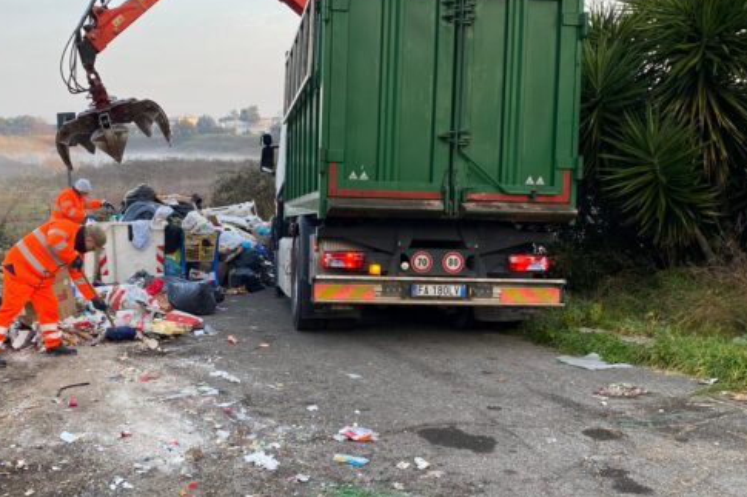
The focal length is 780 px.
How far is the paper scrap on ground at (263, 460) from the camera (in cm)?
395.1
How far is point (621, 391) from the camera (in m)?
5.387
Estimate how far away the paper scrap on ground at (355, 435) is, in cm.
435.2
